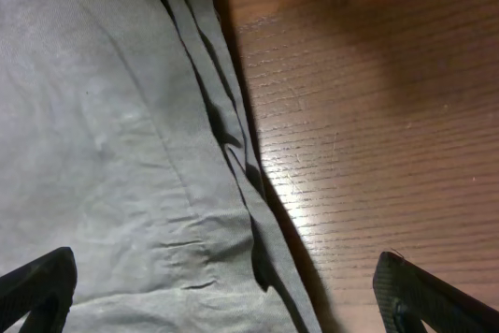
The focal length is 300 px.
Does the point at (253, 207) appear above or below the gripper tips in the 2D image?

above

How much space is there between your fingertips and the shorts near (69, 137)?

12.9 cm

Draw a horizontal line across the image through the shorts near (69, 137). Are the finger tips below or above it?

below

